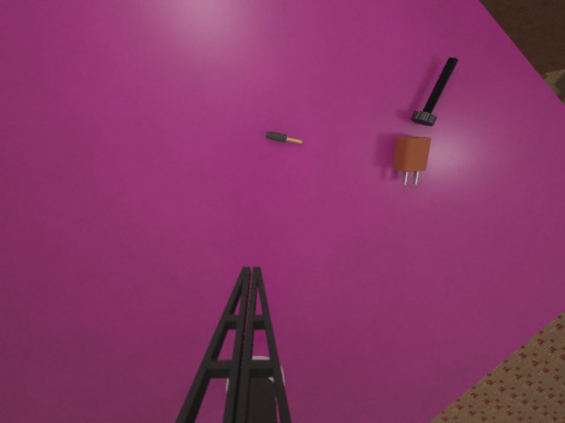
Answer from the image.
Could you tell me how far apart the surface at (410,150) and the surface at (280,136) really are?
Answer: approx. 0.139 m
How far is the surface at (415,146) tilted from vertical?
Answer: approx. 89 deg
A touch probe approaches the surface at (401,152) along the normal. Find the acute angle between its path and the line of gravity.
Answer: approx. 88 deg
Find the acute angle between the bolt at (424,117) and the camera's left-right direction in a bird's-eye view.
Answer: approx. 70 deg
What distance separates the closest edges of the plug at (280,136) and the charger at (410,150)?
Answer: approx. 0.108 m
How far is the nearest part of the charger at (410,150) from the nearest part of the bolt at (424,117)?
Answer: approx. 0.013 m
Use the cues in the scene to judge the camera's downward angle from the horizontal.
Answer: approx. 70 deg
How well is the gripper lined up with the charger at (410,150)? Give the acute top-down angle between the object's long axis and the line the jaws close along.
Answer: approx. 87 deg
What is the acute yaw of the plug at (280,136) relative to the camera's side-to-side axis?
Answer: approx. 11 deg
